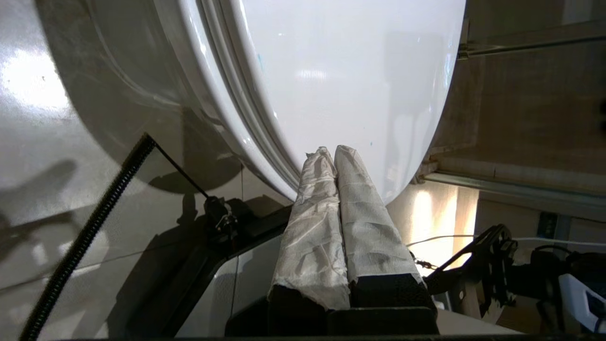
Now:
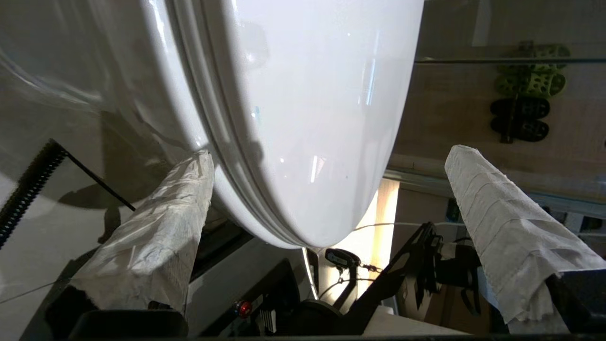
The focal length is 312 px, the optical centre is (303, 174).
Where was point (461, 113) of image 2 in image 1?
[561, 116]
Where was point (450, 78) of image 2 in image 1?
[546, 78]
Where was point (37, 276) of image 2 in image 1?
[131, 244]
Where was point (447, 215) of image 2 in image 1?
[539, 230]
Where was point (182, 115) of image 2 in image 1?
[203, 66]
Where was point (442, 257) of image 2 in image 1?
[514, 263]
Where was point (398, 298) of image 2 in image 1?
[453, 296]
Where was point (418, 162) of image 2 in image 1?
[501, 169]
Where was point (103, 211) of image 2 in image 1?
[182, 196]
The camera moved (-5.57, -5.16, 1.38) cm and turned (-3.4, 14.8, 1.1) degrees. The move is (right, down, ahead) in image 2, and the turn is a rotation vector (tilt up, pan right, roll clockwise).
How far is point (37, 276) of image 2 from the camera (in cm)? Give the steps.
Same point in image 1: (131, 244)
Lens distortion: small
With the camera's turn undone = (131, 244) rotated by (3.4, -14.8, -1.1) degrees = (10, 242)
Disparity in y = 242 - 276 = -34 px
Pixels from centre = 242 - 174 = 68 px
Depth = (focal length * move down - pixels from centre * move ahead) / disparity = (312 * (-5.16) - 68 * 1.38) / (-34) = (-1609.92 - 93.84) / (-34) = -1703.76 / (-34) = 50.1 cm
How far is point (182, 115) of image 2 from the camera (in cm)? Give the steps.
Same point in image 1: (203, 66)
Lens distortion: small
With the camera's turn undone = (203, 66) rotated by (3.4, -14.8, -1.1) degrees = (97, 32)
Disparity in x = 97 - 182 = -85 px
Pixels from centre = 97 - 303 = -206 px
Depth = (focal length * move right - pixels from centre * move ahead) / disparity = (312 * (-5.57) - (-206) * 1.38) / (-85) = (-1737.84 - (-284.28)) / (-85) = -1453.56 / (-85) = 17.1 cm
